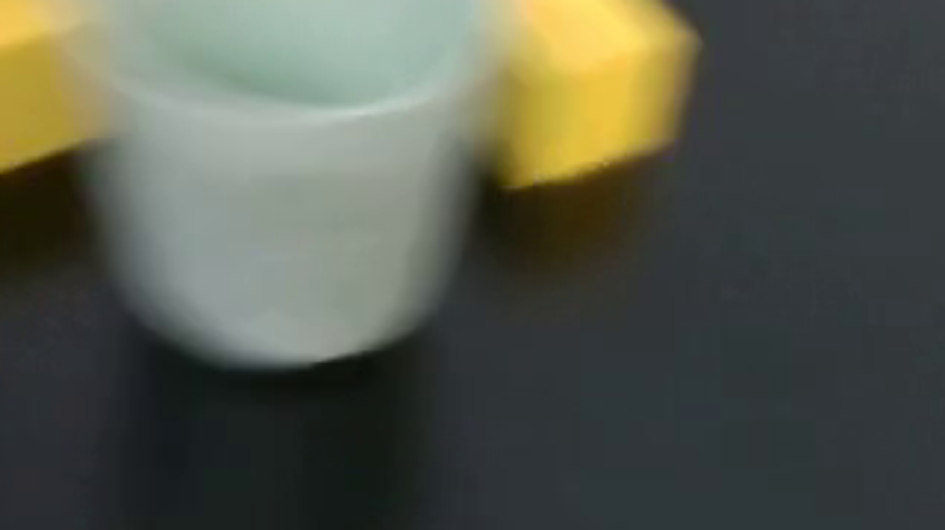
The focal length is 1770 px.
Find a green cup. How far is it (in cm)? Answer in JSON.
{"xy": [292, 25], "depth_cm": 39.2}
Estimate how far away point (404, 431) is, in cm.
38.2
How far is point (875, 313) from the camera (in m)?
0.43
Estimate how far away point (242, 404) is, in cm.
37.7
